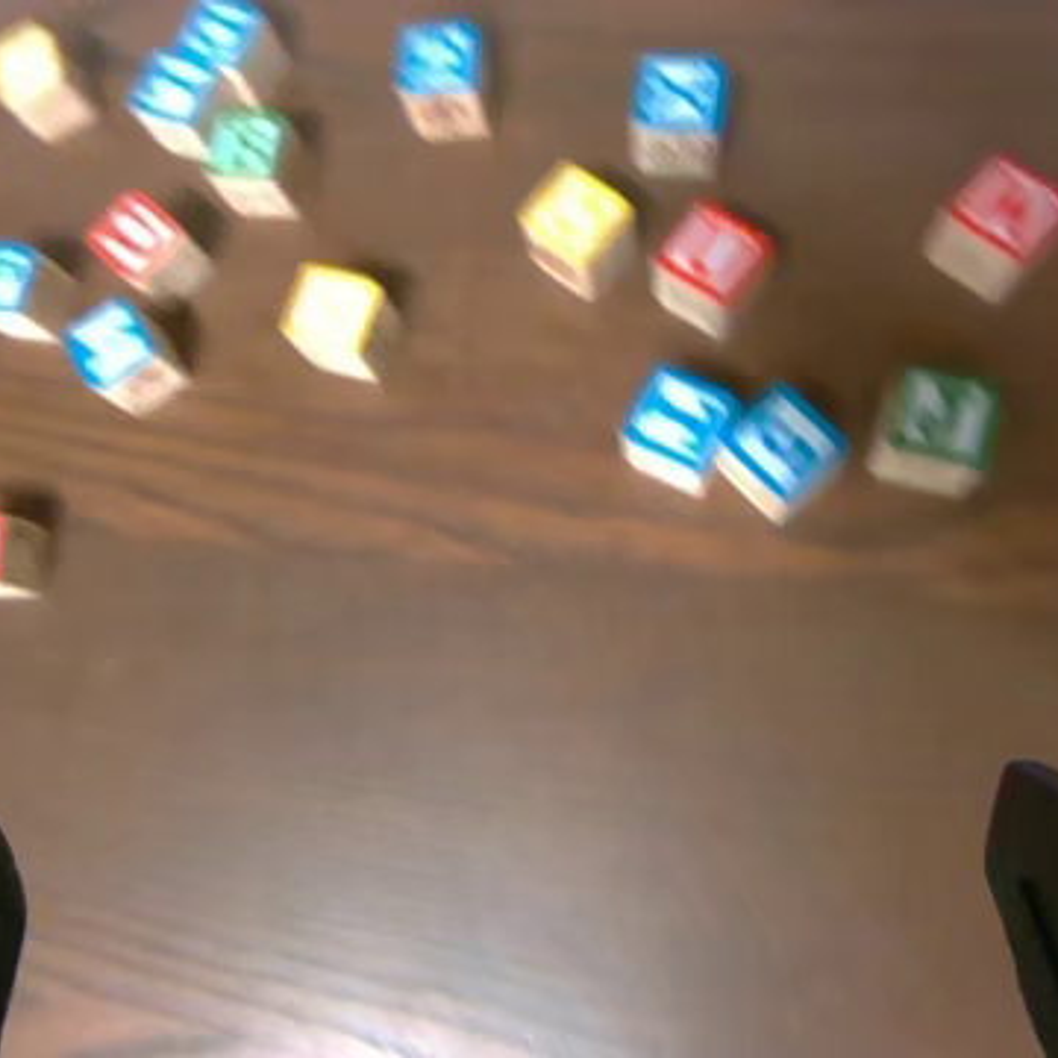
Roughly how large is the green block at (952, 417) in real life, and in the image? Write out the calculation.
Real size ≈ 3.2 cm
Edges: (892, 402), (995, 428)
Apparent size = √((995 − 892)² + (428 − 402)²) = 106 px
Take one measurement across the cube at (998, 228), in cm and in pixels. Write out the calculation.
Real size ≈ 3.4 cm
Edges: (955, 200), (1040, 257)
Apparent size = √((1040 − 955)² + (257 − 200)²) = 102 px
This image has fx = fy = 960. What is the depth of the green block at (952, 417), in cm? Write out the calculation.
Distance = focal length × real size / apparent size = 960 × 3.2 / 106 = 29.0 cm
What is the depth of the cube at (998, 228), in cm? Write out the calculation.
Distance = focal length × real size / apparent size = 960 × 3.4 / 102 = 32.0 cm
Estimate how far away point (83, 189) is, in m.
0.434
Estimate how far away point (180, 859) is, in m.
0.357
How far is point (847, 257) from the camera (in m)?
0.357
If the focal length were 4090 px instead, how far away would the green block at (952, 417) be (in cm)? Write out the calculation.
Distance = focal length × real size / apparent size = 4090 × 3.2 / 106 = 123.5 cm
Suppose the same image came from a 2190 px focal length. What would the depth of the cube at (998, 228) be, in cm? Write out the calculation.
Distance = focal length × real size / apparent size = 2190 × 3.4 / 102 = 73.0 cm
